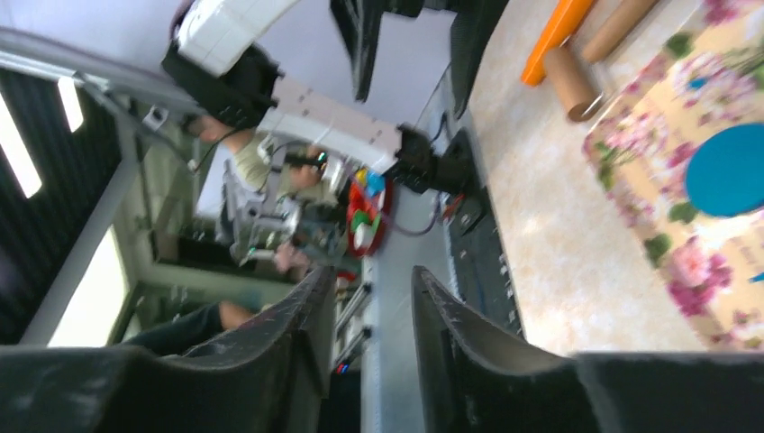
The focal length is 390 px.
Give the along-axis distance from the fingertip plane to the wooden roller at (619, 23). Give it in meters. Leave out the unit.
0.312
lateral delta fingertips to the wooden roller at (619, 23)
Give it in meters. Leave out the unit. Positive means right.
+0.239
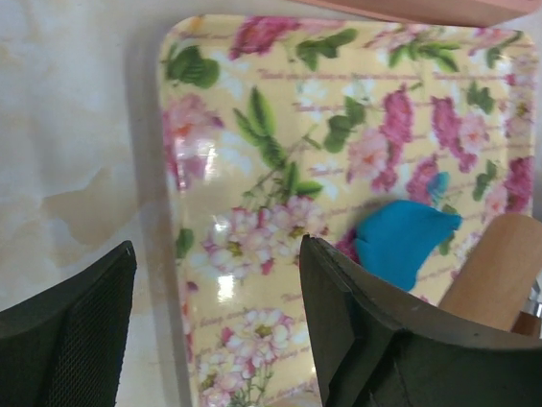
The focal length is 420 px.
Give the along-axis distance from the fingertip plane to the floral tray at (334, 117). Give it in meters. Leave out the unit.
0.100
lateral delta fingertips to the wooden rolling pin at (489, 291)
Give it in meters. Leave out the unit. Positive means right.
+0.123
